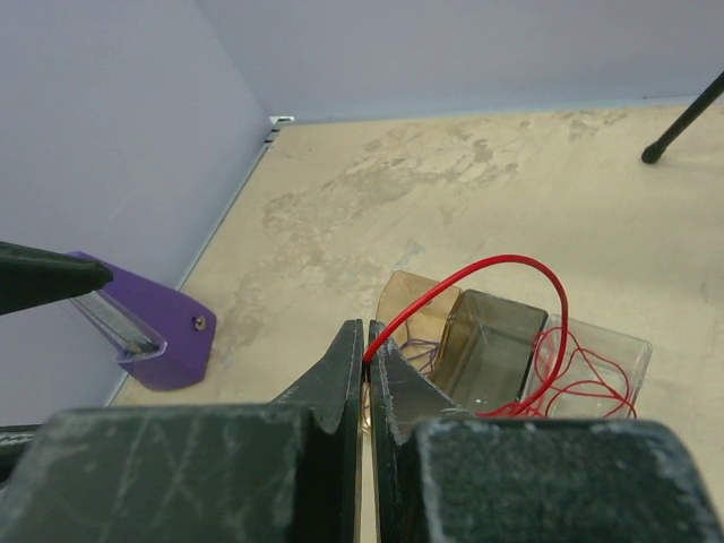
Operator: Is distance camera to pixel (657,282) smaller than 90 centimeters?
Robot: yes
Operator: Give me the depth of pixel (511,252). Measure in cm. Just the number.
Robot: 50.8
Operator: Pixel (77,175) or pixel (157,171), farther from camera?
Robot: pixel (157,171)
